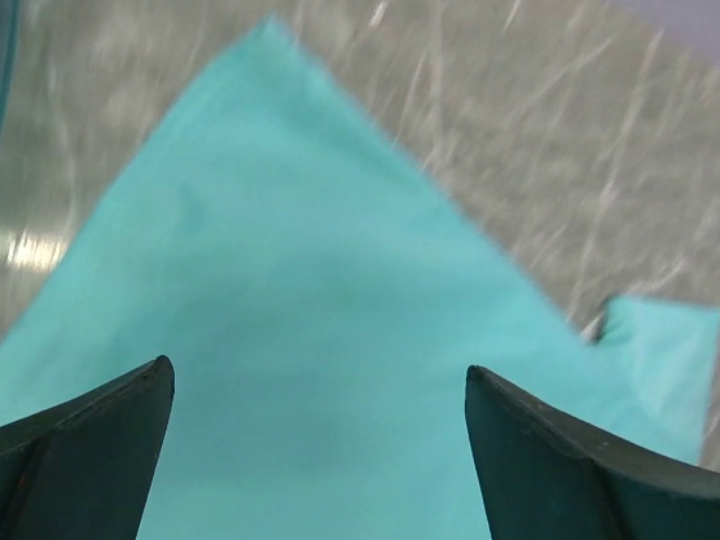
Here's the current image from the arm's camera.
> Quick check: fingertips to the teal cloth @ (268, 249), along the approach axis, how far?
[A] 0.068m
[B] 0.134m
B
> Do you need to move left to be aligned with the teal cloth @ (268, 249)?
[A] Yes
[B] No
A
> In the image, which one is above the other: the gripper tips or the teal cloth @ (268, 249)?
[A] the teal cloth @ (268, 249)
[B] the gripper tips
A
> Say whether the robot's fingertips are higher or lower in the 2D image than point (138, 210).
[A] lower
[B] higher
A
